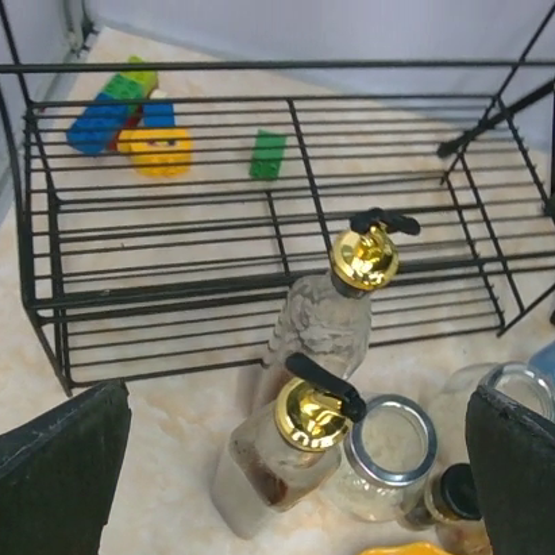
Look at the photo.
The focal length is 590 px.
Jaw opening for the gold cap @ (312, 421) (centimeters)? 3.3 cm.
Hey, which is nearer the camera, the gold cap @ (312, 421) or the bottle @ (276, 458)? The gold cap.
